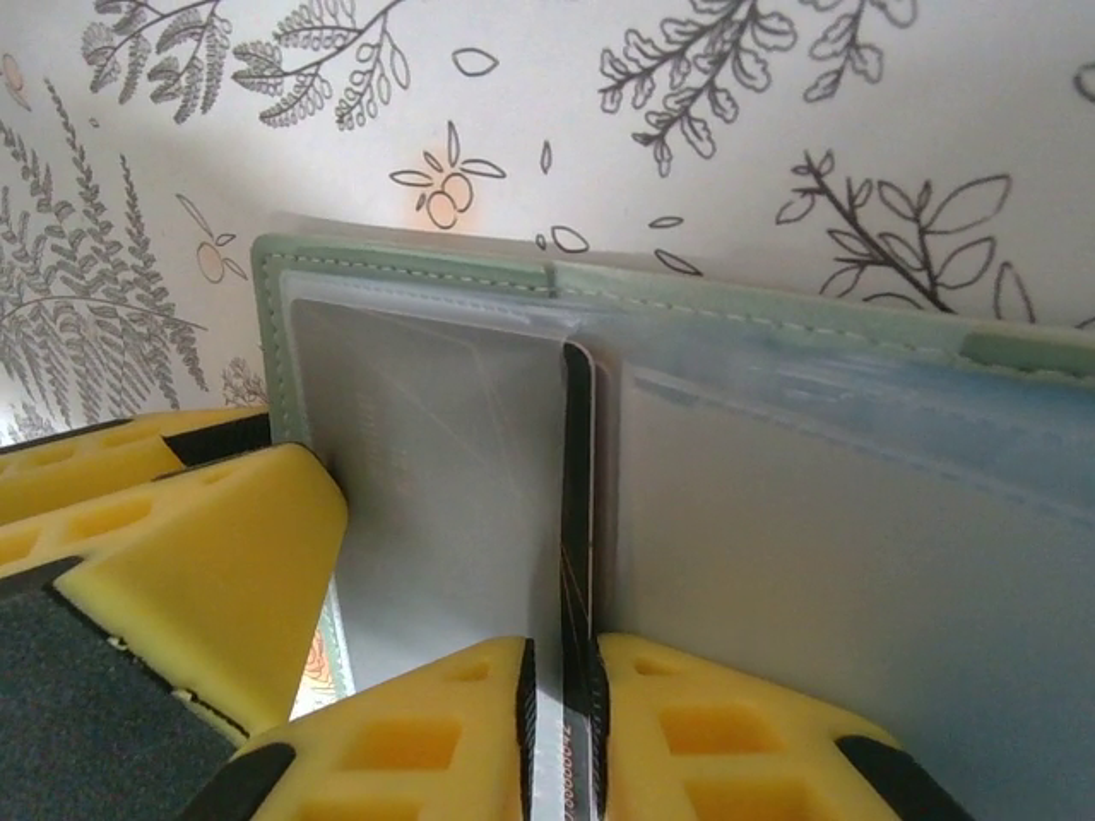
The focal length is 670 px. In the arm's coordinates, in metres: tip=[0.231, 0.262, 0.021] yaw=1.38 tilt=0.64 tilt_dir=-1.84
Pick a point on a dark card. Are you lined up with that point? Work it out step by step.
Dark card: at (577, 479)
Spot straight below the gripper: (569, 655)
Gap right in the image: about 0.000 m
Gap up in the image: about 0.027 m
Image right, in the arm's axes = (cos(yaw), sin(yaw)) = (cos(1.38), sin(1.38)) = (0.190, 0.982)
Image up, in the arm's axes = (-sin(yaw), cos(yaw)) = (-0.982, 0.190)
Move = gap right * image right + gap up * image up = 0.000 * (0.190, 0.982) + 0.027 * (-0.982, 0.190) = (-0.027, 0.005) m
Goal = tip + move = (0.231, 0.262) + (-0.027, 0.005) = (0.204, 0.267) m
Distance to move = sqrt((-0.027)^2 + 0.005^2) = 0.027 m
Lined up (within 0.02 m)? 0.027 >= 0.02, so no
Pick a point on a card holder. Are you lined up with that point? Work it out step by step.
Card holder: at (428, 445)
Spot straight below the gripper: (569, 655)
Gap right in the image: about -0.026 m
Gap up in the image: about 0.025 m
Image right, in the arm's axes = (cos(yaw), sin(yaw)) = (cos(1.38), sin(1.38)) = (0.190, 0.982)
Image up, in the arm's axes = (-sin(yaw), cos(yaw)) = (-0.982, 0.190)
Move = gap right * image right + gap up * image up = -0.026 * (0.190, 0.982) + 0.025 * (-0.982, 0.190) = (-0.029, -0.021) m
Goal = tip + move = (0.231, 0.262) + (-0.029, -0.021) = (0.202, 0.241) m
Distance to move = sqrt((-0.029)^2 + (-0.021)^2) = 0.036 m
Lined up (within 0.02 m)? 0.036 >= 0.02, so no
